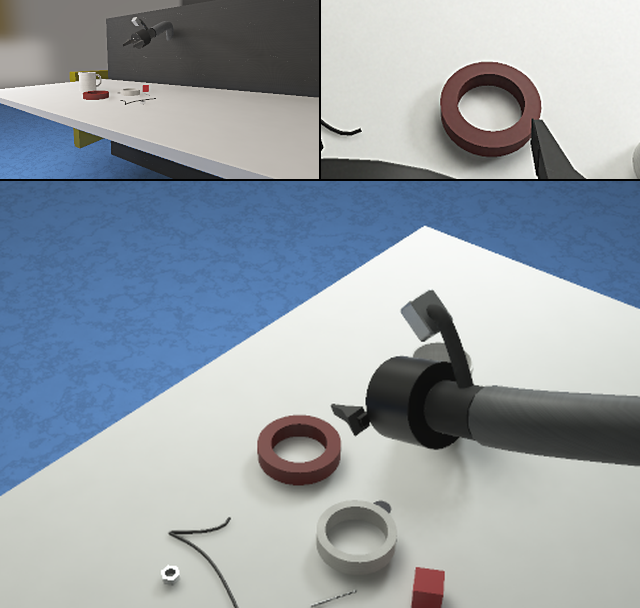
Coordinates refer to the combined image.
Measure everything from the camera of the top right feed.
The gripper needs to line up with the roll of tape; what side-to-side move does that take? Report lengths in cm. 1.8 cm to the right.
how far till the fingertips are even with the roll of tape
Report lengths in cm. 18.9 cm.
Gripper-frame vertical error to the roll of tape? Report lengths in cm. 14.8 cm down.
